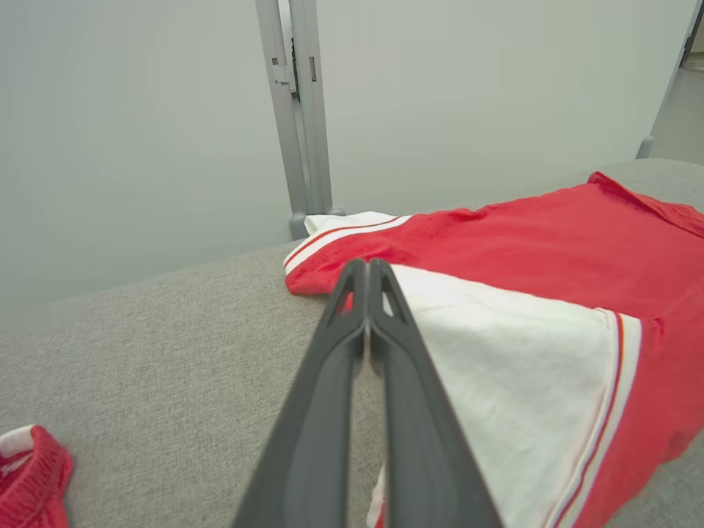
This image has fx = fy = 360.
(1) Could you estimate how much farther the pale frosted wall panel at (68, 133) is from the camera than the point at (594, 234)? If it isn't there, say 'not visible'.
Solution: Depth difference is 15.1 cm.
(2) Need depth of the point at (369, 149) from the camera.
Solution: Depth: 65.2 cm.
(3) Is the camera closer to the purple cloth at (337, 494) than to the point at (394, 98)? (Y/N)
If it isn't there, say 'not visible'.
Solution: not visible
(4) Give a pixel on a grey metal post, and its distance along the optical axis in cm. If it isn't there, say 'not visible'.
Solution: (297, 109), 57.7 cm
